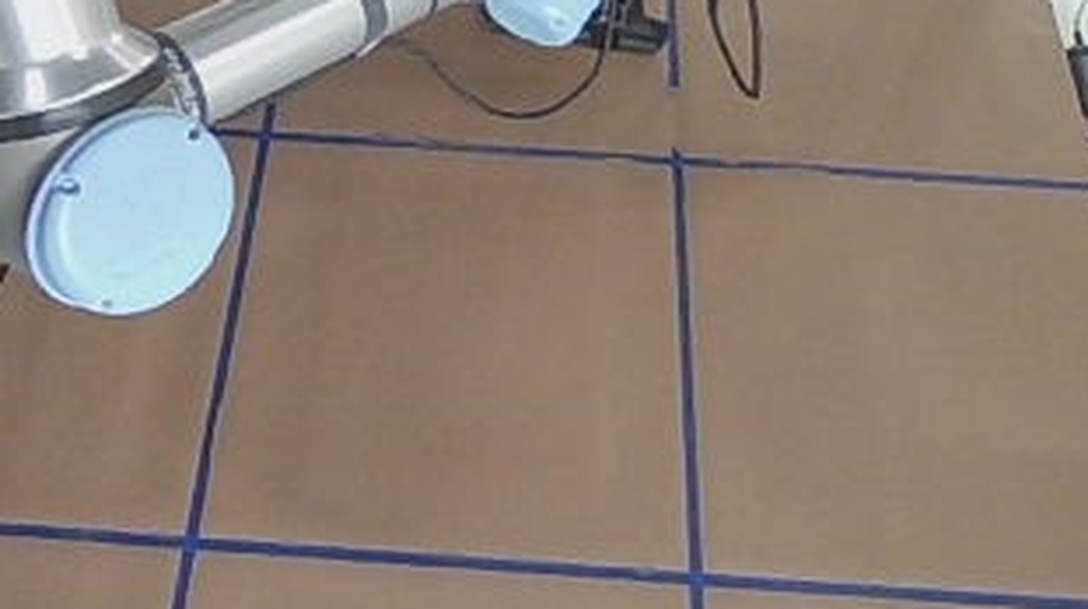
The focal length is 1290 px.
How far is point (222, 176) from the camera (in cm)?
71.2
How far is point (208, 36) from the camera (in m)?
0.885
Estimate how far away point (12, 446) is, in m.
1.072
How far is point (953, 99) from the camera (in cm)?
128.6
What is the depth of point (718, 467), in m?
1.061
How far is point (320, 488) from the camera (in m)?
1.051
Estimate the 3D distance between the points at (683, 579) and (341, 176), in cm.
47.8
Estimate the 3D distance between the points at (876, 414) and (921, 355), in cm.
7.4
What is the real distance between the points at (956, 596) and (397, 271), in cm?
52.7
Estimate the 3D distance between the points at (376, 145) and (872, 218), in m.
0.472
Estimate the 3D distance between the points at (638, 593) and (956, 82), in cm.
62.9
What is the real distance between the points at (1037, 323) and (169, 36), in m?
0.789
